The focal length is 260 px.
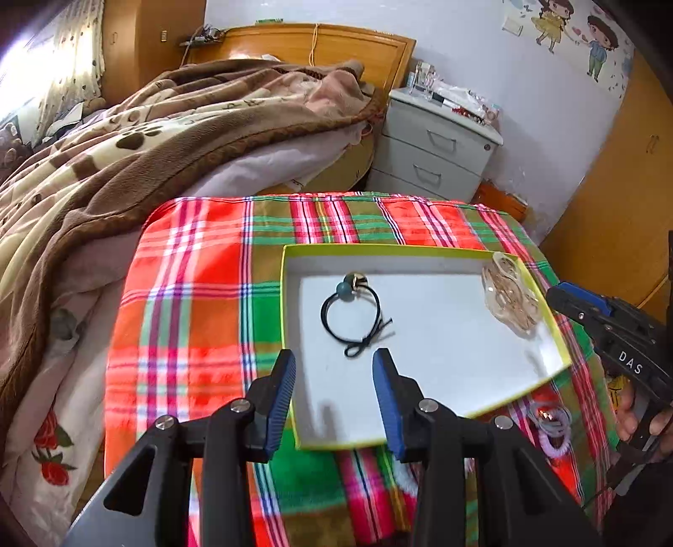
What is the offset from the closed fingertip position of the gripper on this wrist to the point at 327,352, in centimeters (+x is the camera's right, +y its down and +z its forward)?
(-0.4, 1.2, 5.6)

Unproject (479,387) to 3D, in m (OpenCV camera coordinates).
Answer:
(0.126, 0.084, 0.185)

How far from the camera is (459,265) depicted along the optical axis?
256 millimetres

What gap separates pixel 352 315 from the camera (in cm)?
21.0

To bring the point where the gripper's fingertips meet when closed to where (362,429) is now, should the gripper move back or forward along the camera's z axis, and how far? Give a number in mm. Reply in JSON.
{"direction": "forward", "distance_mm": 25}

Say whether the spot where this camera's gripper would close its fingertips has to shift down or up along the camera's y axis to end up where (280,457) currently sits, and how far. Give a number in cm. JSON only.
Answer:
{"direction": "down", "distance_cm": 7.2}

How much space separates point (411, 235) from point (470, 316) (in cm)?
11.2

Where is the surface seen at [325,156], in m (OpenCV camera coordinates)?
(-0.017, -0.310, 0.549)

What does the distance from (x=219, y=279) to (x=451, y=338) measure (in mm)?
208

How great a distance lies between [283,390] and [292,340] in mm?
93

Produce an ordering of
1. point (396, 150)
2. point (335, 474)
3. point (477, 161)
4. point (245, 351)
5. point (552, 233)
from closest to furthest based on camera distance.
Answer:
point (335, 474) < point (245, 351) < point (477, 161) < point (396, 150) < point (552, 233)

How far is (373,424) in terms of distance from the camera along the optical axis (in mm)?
159

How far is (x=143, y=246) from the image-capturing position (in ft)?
0.715

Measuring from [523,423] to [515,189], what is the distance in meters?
1.195

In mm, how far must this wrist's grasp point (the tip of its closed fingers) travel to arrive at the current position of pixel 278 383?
41

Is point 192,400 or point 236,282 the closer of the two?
point 192,400

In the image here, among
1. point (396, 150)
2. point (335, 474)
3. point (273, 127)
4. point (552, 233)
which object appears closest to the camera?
point (335, 474)

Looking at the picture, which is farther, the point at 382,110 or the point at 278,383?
the point at 382,110

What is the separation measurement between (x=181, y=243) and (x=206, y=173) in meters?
0.197

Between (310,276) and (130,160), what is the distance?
43.3cm

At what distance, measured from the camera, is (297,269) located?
222 mm

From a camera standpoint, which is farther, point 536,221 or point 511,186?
point 536,221

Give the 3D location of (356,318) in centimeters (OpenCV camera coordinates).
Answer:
(1.9, 2.3, 20.8)

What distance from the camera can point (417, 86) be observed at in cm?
62.8

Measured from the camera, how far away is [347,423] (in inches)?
6.20

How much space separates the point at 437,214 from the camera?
1.065 ft

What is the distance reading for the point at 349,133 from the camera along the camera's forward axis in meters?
0.599
